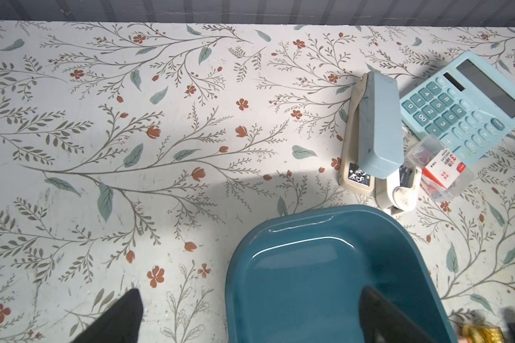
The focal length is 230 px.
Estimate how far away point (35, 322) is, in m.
0.195
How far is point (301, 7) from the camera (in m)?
0.365
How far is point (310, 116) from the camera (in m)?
0.310
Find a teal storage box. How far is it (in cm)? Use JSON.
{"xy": [310, 301], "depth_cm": 22.3}
